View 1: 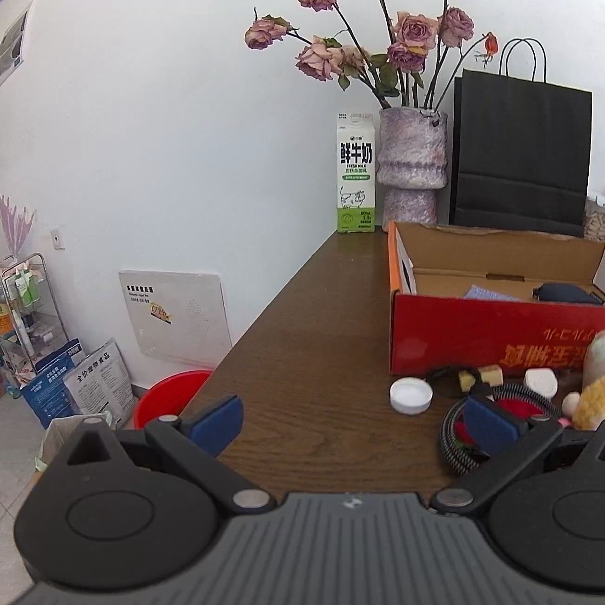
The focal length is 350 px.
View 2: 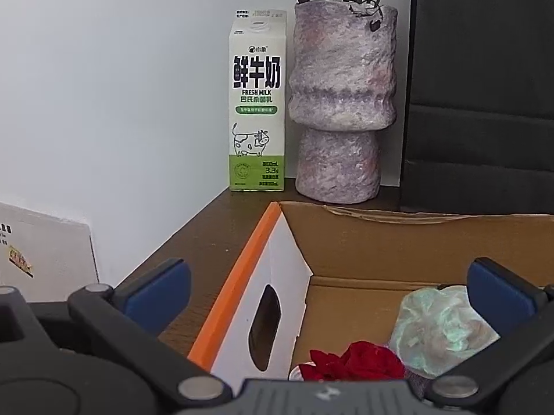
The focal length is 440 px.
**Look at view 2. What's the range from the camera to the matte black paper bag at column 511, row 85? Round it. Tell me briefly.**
Roughly 46 cm.

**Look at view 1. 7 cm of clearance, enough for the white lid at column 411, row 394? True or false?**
true

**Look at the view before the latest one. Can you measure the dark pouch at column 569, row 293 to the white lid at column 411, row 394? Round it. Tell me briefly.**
24 cm

